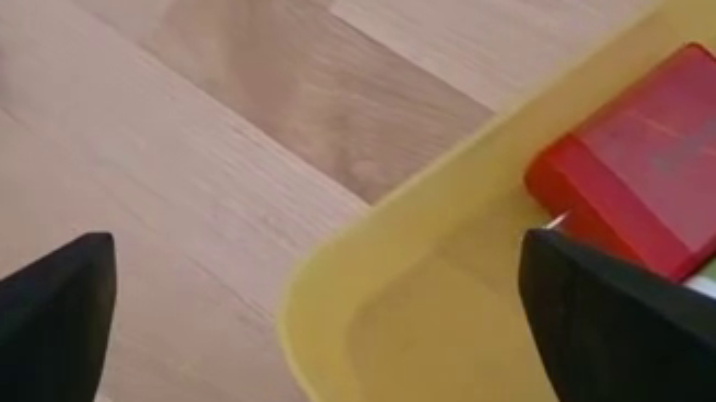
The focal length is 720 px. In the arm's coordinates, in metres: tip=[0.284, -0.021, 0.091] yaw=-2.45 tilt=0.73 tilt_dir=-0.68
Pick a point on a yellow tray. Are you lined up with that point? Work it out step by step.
Yellow tray: pixel (407, 343)
Going straight down, the gripper lands at: (362, 334)
Gap right in the image ≈ 0.013 m
Gap up in the image ≈ -0.003 m
Image right, in the arm's axes = (cos(yaw), sin(yaw)) = (cos(-2.45), sin(-2.45)) = (-0.770, -0.638)
Image up, in the arm's axes = (-sin(yaw), cos(yaw)) = (0.638, -0.770)
Move = gap right * image right + gap up * image up = 0.013 * (-0.770, -0.638) + (-0.003) * (0.638, -0.770) = (-0.012, -0.006) m
New position = tip + move = (0.284, -0.021) + (-0.012, -0.006) = (0.272, -0.027) m
Length of the move = sqrt((-0.012)^2 + (-0.006)^2) = 0.013 m
Lined up (within 0.02 m)? 0.013 < 0.02, so yes
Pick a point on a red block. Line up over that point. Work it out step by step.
Red block: pixel (681, 163)
Going straight down, the gripper lands at: (362, 334)
Gap right in the image ≈ 0.085 m
Gap up in the image ≈ 0.038 m
Image right, in the arm's axes = (cos(yaw), sin(yaw)) = (cos(-2.45), sin(-2.45)) = (-0.770, -0.638)
Image up, in the arm's axes = (-sin(yaw), cos(yaw)) = (0.638, -0.770)
Move = gap right * image right + gap up * image up = 0.085 * (-0.770, -0.638) + 0.038 * (0.638, -0.770) = (-0.041, -0.083) m
New position = tip + move = (0.284, -0.021) + (-0.041, -0.083) = (0.243, -0.104) m
Length of the move = sqrt((-0.041)^2 + (-0.083)^2) = 0.093 m
Lined up already (within 0.02 m)? 0.093 >= 0.02, so no
